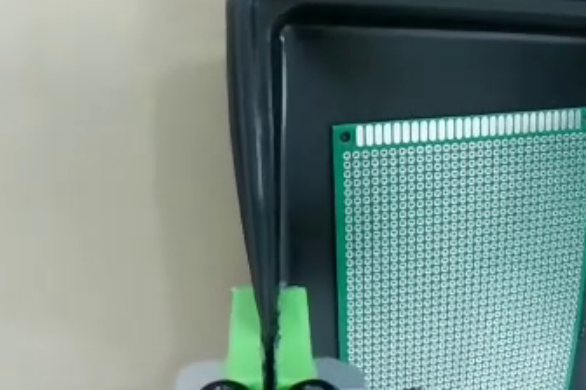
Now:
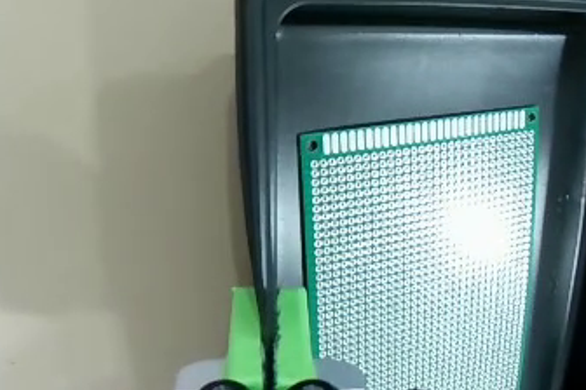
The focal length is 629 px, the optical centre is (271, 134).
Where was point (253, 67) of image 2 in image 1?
moved
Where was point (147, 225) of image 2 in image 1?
out of view
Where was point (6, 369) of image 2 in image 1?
out of view
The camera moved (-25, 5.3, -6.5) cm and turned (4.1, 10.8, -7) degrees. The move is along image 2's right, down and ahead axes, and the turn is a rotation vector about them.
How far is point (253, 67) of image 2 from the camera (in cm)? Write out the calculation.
Same point in image 1: it moved, so can't triangulate
Depth ≈ 12.3 cm
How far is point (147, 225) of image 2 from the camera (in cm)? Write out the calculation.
Same point in image 1: out of view, so can't triangulate
Depth ≈ 16.7 cm
